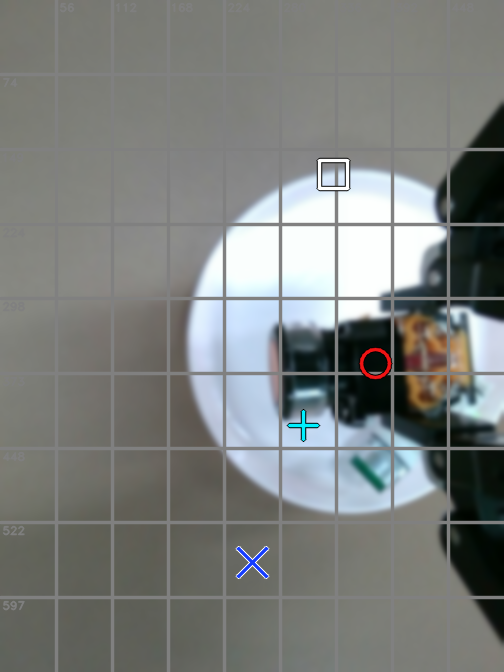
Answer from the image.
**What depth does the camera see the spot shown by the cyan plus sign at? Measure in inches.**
9.1 inches.

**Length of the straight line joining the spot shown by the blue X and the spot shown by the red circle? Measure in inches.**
6.6 inches.

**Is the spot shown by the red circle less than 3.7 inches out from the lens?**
No.

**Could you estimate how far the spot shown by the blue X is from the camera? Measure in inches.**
9.3 inches.

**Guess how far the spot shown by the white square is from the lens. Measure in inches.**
8.4 inches.

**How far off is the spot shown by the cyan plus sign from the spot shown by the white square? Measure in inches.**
5.4 inches.

